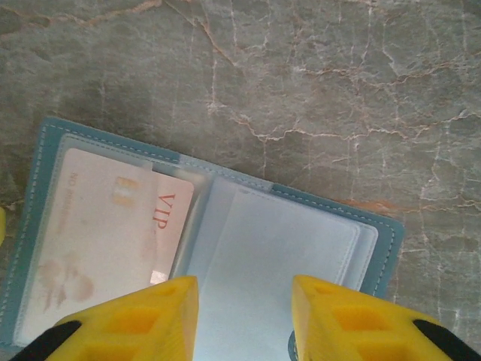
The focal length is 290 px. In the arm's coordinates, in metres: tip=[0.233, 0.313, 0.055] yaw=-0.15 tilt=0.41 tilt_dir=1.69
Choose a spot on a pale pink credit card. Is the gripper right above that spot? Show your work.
Pale pink credit card: pixel (113, 233)
Going straight down, the gripper lands at: (253, 254)
Gap right in the image ≈ -0.060 m
Gap up in the image ≈ 0.010 m
Image right, in the arm's axes = (cos(yaw), sin(yaw)) = (cos(-0.15), sin(-0.15)) = (0.989, -0.149)
Image up, in the arm's axes = (-sin(yaw), cos(yaw)) = (0.149, 0.989)
Move = gap right · image right + gap up · image up = -0.060 · (0.989, -0.149) + 0.010 · (0.149, 0.989) = (-0.058, 0.019) m
Target = tip + move = (0.233, 0.313) + (-0.058, 0.019) = (0.175, 0.332) m
Length of the move = √((-0.058)² + 0.019²) = 0.061 m
Lined up (within 0.02 m)? 0.061 ≥ 0.02, so no
